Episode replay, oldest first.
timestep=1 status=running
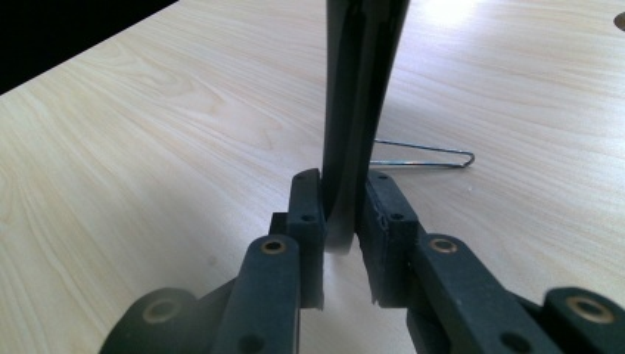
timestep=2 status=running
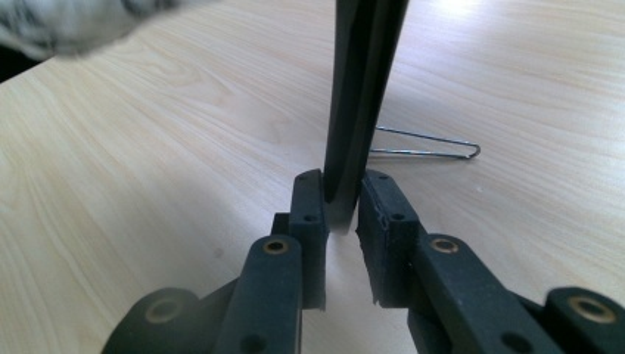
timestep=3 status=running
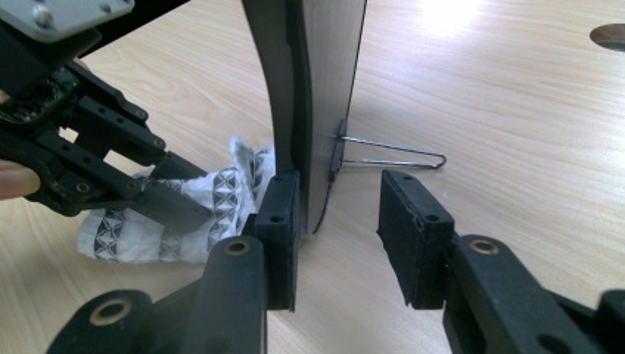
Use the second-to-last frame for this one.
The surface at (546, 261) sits 16.1 cm from the camera.
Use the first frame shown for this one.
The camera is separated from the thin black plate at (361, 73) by 6.5 cm.
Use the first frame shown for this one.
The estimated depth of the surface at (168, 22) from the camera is 44.3 cm.
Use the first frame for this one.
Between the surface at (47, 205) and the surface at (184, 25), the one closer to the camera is the surface at (47, 205).
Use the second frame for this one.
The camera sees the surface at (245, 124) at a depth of 26.4 cm.
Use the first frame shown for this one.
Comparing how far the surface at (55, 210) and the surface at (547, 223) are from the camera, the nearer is the surface at (547, 223).
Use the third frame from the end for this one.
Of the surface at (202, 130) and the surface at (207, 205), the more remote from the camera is the surface at (202, 130).
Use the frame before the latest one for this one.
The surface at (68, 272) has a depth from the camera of 20.1 cm.
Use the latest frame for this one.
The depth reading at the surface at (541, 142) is 21.9 cm.
